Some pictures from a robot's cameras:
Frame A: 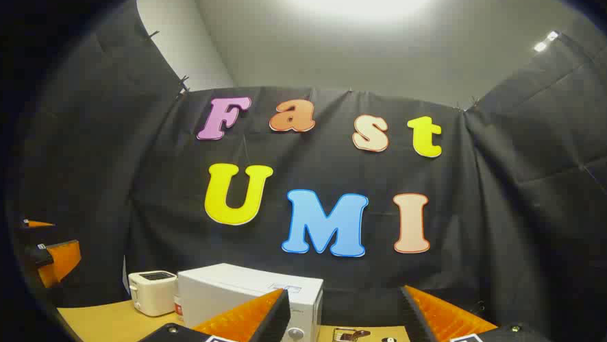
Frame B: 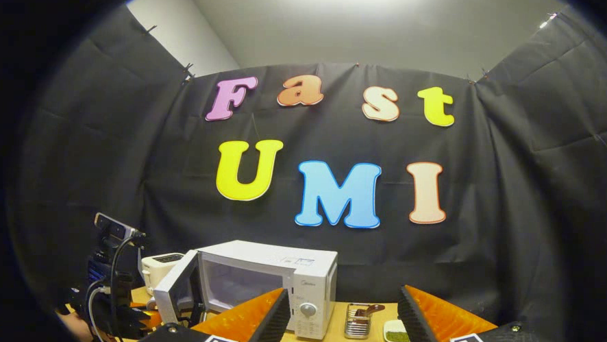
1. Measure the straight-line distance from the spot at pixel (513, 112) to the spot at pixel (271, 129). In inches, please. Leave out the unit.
44.7
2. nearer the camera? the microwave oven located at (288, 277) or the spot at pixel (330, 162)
microwave oven located at (288, 277)
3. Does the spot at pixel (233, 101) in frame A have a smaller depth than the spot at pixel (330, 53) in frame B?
yes
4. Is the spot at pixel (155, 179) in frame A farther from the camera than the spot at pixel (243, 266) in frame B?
yes
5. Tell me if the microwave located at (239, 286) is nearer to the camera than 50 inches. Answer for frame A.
yes
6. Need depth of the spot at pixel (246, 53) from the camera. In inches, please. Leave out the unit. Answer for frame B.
90.9
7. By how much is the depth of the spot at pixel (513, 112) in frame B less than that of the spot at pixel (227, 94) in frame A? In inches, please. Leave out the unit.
23.6
